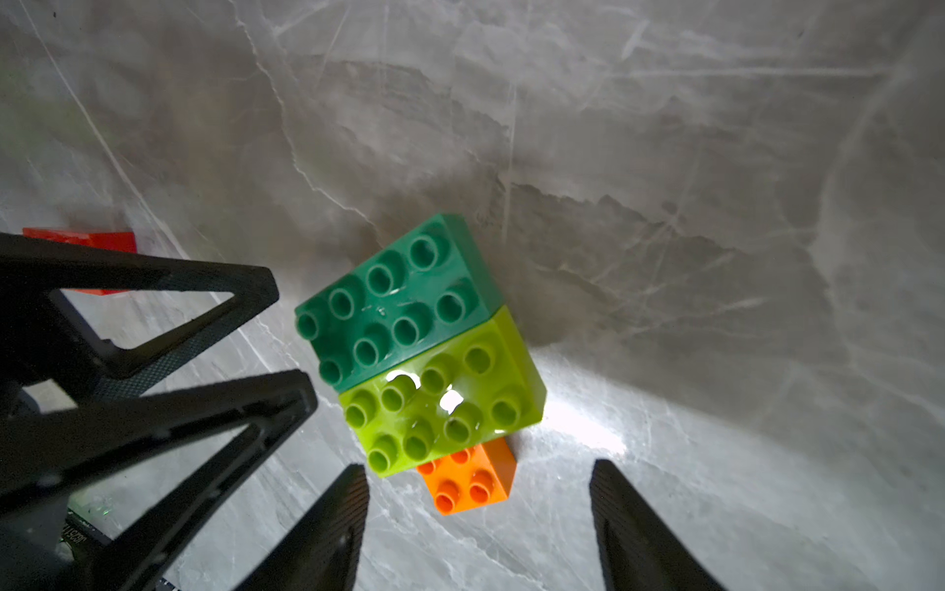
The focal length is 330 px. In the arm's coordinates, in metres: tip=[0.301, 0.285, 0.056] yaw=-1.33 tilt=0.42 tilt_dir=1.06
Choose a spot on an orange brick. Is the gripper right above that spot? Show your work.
Orange brick: pixel (470, 476)
Where the gripper would land: (507, 402)
Gap right in the picture ~ -0.009 m
Gap up in the picture ~ -0.020 m
Picture right, in the arm's axes = (cos(yaw), sin(yaw)) = (cos(-1.33), sin(-1.33)) = (0.238, -0.971)
Picture up, in the arm's axes = (-sin(yaw), cos(yaw)) = (0.971, 0.238)
Move = gap right * picture right + gap up * picture up = -0.009 * (0.238, -0.971) + (-0.020) * (0.971, 0.238) = (-0.022, 0.004) m
Goal = tip + move = (0.301, 0.285) + (-0.022, 0.004) = (0.279, 0.289) m
Length of the move = sqrt((-0.022)**2 + 0.004**2) = 0.022 m
Lined up (within 0.02 m)? 0.022 >= 0.02, so no
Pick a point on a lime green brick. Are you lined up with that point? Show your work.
Lime green brick: pixel (460, 395)
Where the gripper would land: (507, 402)
Gap right in the picture ~ -0.006 m
Gap up in the picture ~ 0.021 m
Picture right, in the arm's axes = (cos(yaw), sin(yaw)) = (cos(-1.33), sin(-1.33)) = (0.238, -0.971)
Picture up, in the arm's axes = (-sin(yaw), cos(yaw)) = (0.971, 0.238)
Move = gap right * picture right + gap up * picture up = -0.006 * (0.238, -0.971) + 0.021 * (0.971, 0.238) = (0.019, 0.011) m
Goal = tip + move = (0.301, 0.285) + (0.019, 0.011) = (0.320, 0.296) m
Length of the move = sqrt(0.019**2 + 0.011**2) = 0.022 m
Lined up (within 0.02 m)? 0.022 >= 0.02, so no
